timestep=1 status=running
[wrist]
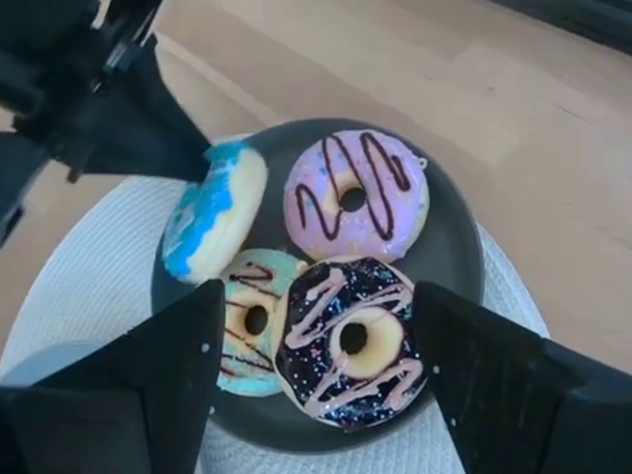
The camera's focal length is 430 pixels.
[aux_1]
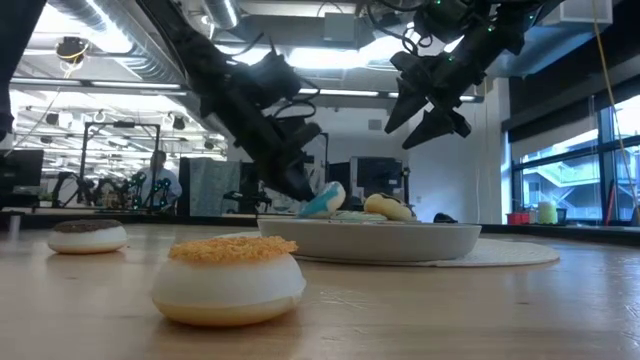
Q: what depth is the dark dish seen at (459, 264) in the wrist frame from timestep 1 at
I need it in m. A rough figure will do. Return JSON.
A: {"answer_m": 0.24}
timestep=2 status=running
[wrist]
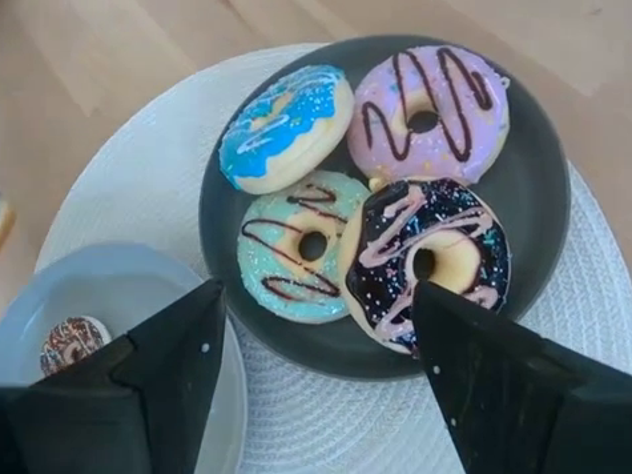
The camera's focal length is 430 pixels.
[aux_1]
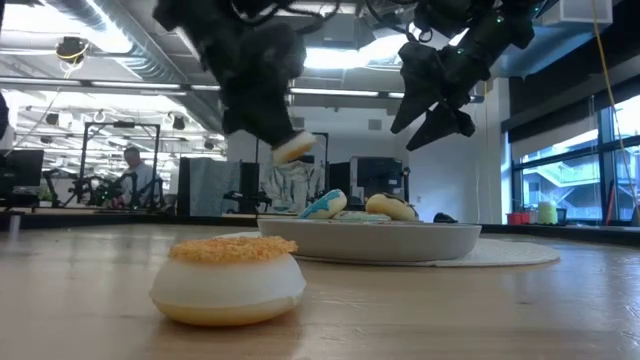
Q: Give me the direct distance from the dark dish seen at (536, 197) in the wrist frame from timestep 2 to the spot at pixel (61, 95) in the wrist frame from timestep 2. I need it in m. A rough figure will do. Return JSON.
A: {"answer_m": 0.36}
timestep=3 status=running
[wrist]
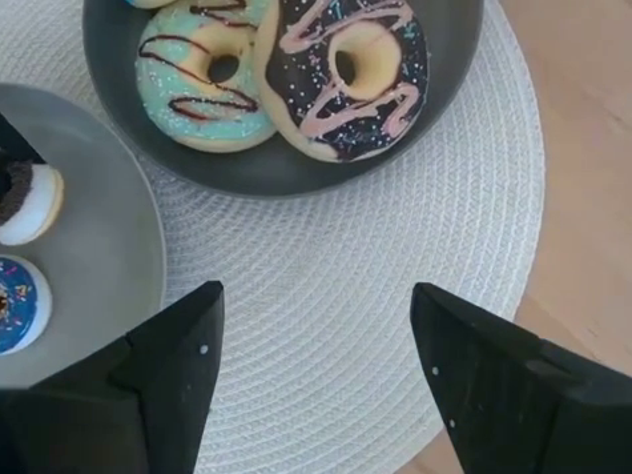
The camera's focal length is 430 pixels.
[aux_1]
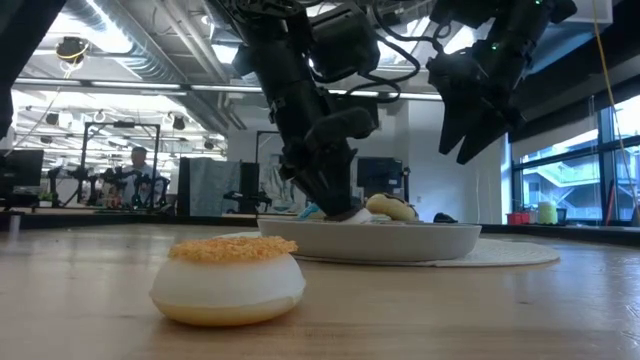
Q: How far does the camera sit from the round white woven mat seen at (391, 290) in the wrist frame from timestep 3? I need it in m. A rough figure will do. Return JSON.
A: {"answer_m": 0.21}
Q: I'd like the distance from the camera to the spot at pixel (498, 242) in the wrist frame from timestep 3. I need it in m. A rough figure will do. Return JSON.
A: {"answer_m": 0.21}
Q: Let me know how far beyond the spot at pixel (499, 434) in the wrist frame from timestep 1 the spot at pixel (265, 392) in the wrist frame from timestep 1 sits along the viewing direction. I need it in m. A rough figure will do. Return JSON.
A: {"answer_m": 0.15}
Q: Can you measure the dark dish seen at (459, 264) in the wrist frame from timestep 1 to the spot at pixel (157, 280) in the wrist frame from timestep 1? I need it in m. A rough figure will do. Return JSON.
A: {"answer_m": 0.18}
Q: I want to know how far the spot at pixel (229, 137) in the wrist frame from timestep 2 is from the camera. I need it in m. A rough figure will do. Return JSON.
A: {"answer_m": 0.24}
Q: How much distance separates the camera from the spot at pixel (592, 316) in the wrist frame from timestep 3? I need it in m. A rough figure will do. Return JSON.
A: {"answer_m": 0.21}
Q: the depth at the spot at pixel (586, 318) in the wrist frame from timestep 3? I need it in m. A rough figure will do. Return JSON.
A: {"answer_m": 0.21}
